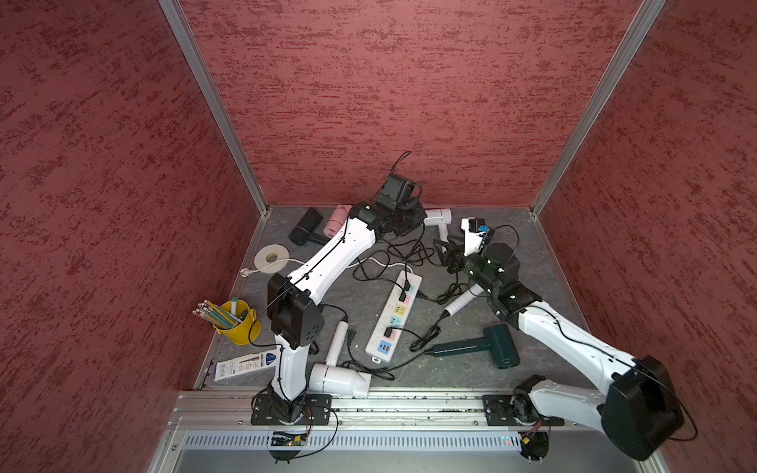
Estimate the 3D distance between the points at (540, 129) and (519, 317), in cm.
71.9
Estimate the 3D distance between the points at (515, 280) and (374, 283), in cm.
50.4
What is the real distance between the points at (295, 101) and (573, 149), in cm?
97.3
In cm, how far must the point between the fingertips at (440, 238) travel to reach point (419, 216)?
10.4
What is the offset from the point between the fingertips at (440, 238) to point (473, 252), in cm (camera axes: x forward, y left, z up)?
-8.9, -6.3, -3.3
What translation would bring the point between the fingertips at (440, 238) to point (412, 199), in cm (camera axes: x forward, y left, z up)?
-5.4, 8.2, 10.1
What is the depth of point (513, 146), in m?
1.03
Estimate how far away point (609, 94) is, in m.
0.86
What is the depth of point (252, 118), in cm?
95.6
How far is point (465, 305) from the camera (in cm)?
92.4
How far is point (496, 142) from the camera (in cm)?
101.8
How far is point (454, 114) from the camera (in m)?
0.94
